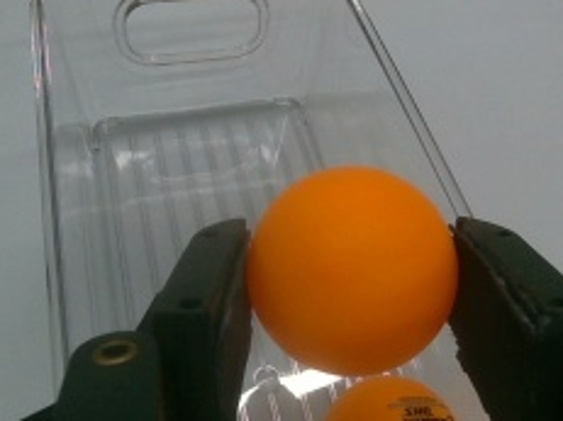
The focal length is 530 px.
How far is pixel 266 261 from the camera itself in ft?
0.30

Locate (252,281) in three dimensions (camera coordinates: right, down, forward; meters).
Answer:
(-0.005, 0.012, 0.093)

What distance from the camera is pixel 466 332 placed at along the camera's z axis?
8.6 centimetres

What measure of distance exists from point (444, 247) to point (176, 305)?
4.5cm

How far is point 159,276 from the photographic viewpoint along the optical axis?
192 millimetres

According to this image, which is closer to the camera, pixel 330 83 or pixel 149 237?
pixel 149 237

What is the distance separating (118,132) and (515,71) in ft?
0.65

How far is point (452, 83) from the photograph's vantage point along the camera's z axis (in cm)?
25.9

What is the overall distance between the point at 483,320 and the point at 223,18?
0.728ft

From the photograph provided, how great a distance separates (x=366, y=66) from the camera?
25.8 centimetres

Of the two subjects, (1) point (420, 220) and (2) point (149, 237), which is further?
(2) point (149, 237)

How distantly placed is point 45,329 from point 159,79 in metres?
0.11

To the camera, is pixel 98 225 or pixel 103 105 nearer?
pixel 98 225

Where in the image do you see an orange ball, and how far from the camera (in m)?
(349, 268), 0.083 m

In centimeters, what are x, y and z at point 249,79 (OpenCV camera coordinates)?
(-1.4, -6.0, 24.5)

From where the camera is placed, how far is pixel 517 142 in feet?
0.80

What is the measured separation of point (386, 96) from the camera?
250mm

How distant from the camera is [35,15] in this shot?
0.15 metres
